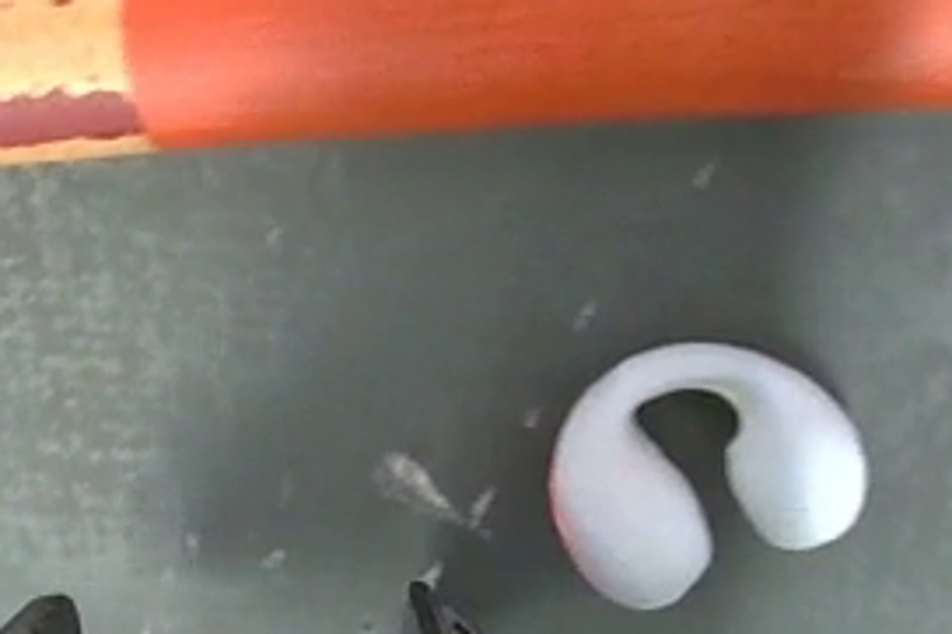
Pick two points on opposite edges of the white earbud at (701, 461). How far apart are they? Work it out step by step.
Actual span ≈ 2.9 cm
Edges: (554, 518), (841, 407)
Span in pixels = √((841 − 554)² + (518 − 407)²) = 308 px
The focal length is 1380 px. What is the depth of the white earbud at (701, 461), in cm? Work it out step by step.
Distance = focal length × actual span ÷ span in pixels = 1380 × 2.9 ÷ 308 = 13.0 cm
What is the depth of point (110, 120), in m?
0.126
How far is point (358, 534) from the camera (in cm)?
15.1
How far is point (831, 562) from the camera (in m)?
0.134
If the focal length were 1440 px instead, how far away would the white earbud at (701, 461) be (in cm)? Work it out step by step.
Distance = focal length × actual span ÷ span in pixels = 1440 × 2.9 ÷ 308 = 13.6 cm
